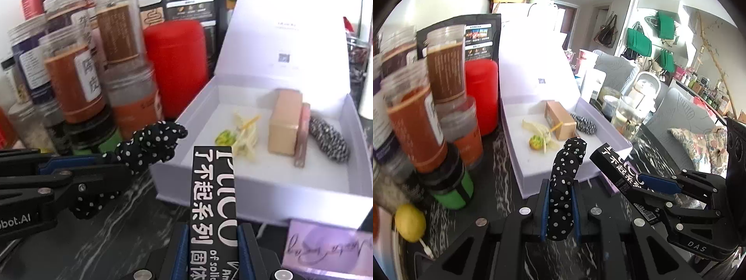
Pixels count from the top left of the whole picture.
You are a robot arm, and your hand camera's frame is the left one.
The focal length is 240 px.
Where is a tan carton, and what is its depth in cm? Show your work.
Location: (282, 123)
Opposite edges: (270, 119), (299, 124)
Size in pixels = √((299 - 270)² + (124 - 119)²) = 29 px
Real size ≈ 3.6 cm
Distance = focal length × real size / size in pixels = 240 × 3.6 / 29 = 29.8 cm
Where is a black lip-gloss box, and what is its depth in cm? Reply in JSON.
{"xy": [212, 231], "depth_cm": 11.8}
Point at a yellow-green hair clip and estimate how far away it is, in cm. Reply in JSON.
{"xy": [237, 136], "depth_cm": 30.1}
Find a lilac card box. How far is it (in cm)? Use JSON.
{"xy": [329, 253], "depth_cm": 18.4}
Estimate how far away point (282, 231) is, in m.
0.23
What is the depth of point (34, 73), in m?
0.23
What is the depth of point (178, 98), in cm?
35.8
